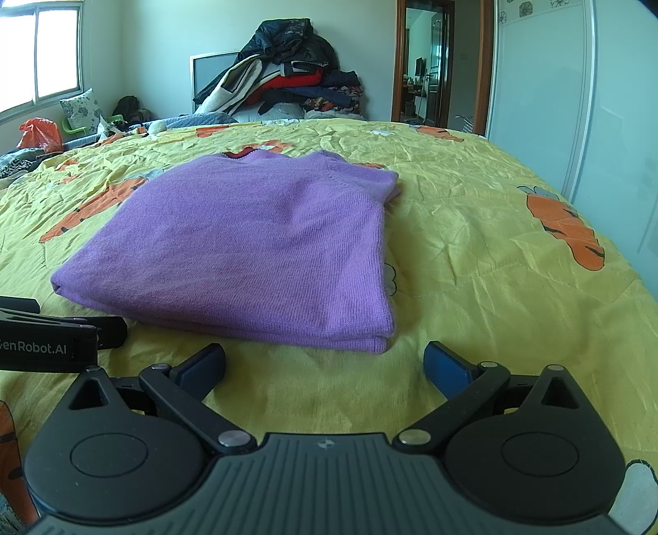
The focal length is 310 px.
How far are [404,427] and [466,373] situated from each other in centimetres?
3.9

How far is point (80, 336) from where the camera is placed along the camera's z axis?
0.088 meters

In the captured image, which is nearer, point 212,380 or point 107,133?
point 212,380

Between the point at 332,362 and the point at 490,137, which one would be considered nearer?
the point at 332,362

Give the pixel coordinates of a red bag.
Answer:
[41, 133]

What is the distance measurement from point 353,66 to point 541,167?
1848 mm

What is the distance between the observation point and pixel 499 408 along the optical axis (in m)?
0.078

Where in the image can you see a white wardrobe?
(576, 103)

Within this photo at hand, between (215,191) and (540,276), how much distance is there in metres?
0.260

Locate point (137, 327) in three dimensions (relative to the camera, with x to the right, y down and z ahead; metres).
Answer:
(-0.108, 0.030, 0.150)

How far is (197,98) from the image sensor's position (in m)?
2.030

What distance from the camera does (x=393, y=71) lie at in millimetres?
2011

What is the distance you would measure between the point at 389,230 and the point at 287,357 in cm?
14.2

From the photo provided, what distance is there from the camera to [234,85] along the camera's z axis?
163.8 cm

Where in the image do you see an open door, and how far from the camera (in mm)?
(428, 66), 3364 mm

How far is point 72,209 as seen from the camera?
0.325 m

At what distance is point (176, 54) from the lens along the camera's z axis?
2019 millimetres

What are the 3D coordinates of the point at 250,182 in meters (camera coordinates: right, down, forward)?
(-0.063, -0.077, 0.242)

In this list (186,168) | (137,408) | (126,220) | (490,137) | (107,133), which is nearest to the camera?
(137,408)

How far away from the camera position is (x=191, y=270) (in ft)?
0.542
